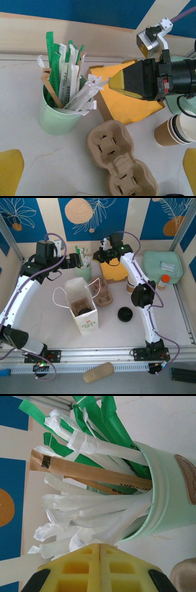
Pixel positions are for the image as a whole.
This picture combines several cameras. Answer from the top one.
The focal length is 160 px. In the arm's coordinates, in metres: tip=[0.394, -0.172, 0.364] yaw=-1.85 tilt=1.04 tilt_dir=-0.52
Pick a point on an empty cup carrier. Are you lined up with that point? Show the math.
Empty cup carrier: pixel (118, 161)
Where the gripper would land if lowered vertically: (47, 184)
Gap right in the picture ≈ 0.144 m
Gap up in the picture ≈ 0.046 m
Picture right, in the arm's axes = (cos(yaw), sin(yaw)) = (cos(-1.85), sin(-1.85)) = (-0.276, -0.961)
Picture up, in the arm's axes = (-sin(yaw), cos(yaw)) = (0.961, -0.276)
Move = gap right × picture right + gap up × picture up = 0.144 × (-0.276, -0.961) + 0.046 × (0.961, -0.276) = (0.004, -0.151) m
Goal = tip + move = (0.394, -0.172) + (0.004, -0.151) = (0.398, -0.323) m
Length of the move = √(0.004² + (-0.151)²) = 0.151 m
Lined up (within 0.02 m)? 0.151 ≥ 0.02, so no
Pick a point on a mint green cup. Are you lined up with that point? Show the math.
Mint green cup: pixel (55, 118)
Where the gripper would land if lowered vertically: (47, 184)
Gap right in the picture ≈ -0.014 m (as if seen from straight overhead; perspective puts the point's pixel right of the landing spot)
Gap up in the picture ≈ 0.111 m
Picture right, in the arm's axes = (cos(yaw), sin(yaw)) = (cos(-1.85), sin(-1.85)) = (-0.276, -0.961)
Picture up, in the arm's axes = (-sin(yaw), cos(yaw)) = (0.961, -0.276)
Move = gap right × picture right + gap up × picture up = -0.014 × (-0.276, -0.961) + 0.111 × (0.961, -0.276) = (0.111, -0.017) m
Goal = tip + move = (0.394, -0.172) + (0.111, -0.017) = (0.505, -0.189) m
Length of the move = √(0.111² + (-0.017)²) = 0.112 m
Lined up (within 0.02 m)? 0.112 ≥ 0.02, so no
